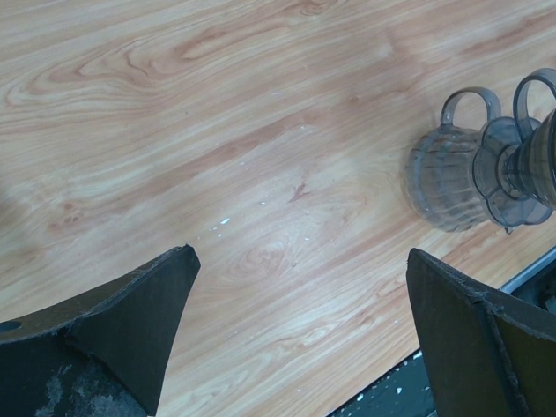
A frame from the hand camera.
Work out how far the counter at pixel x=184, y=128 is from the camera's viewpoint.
Approx. 13.3 inches
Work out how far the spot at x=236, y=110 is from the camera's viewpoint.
Approx. 13.8 inches
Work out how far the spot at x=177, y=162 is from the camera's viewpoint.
Approx. 13.2 inches
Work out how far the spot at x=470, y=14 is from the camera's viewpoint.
Approx. 16.6 inches
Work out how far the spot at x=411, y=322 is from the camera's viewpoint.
Approx. 15.3 inches
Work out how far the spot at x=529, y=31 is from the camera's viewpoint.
Approx. 17.5 inches
